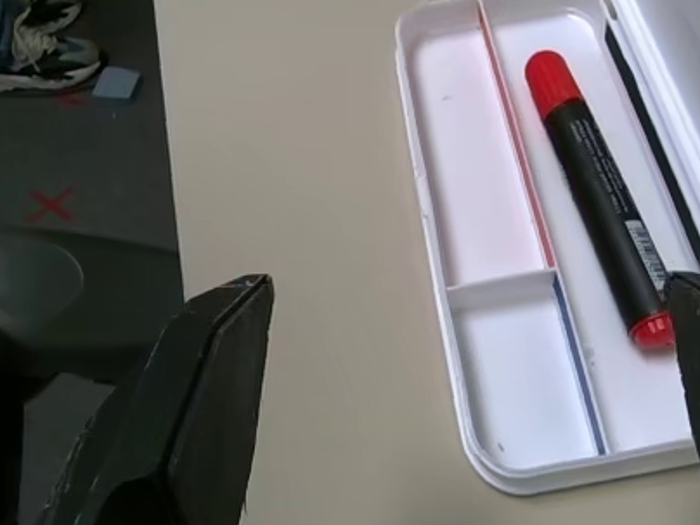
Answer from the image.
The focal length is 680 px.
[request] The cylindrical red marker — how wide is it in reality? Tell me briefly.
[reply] About 1.7 centimetres across.
